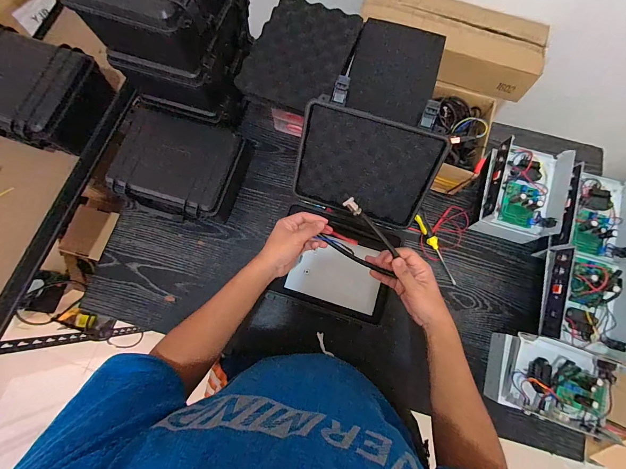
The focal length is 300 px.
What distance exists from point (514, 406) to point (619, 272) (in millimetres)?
361

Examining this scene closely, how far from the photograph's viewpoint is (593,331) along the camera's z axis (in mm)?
623

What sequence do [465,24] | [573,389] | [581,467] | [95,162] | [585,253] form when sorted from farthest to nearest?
[581,467]
[465,24]
[95,162]
[585,253]
[573,389]

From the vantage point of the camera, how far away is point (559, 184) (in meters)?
0.687

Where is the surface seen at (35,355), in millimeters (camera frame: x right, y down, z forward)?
(-1793, 784, 1912)

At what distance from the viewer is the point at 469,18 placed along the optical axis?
927 mm

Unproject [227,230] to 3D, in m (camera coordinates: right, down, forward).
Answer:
(-0.221, -0.010, 0.767)

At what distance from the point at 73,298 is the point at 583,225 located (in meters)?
1.391

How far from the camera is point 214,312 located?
472 millimetres

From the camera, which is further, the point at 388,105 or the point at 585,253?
the point at 585,253

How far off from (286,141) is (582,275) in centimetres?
76.1

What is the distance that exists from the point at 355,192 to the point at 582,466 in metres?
1.683

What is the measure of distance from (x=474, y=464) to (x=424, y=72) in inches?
27.90

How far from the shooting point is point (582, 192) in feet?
2.251

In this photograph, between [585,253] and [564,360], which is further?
[585,253]

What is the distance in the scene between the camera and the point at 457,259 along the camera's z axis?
74.2cm

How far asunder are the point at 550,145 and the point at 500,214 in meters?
0.319

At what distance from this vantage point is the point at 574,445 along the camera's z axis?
65.9cm

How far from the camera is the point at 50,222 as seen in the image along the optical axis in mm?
681

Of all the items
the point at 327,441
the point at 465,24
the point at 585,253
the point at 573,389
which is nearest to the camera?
the point at 327,441

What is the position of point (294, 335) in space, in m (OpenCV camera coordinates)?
(-0.041, 0.224, 0.656)

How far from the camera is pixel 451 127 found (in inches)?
27.70

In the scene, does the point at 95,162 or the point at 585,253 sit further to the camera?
the point at 95,162
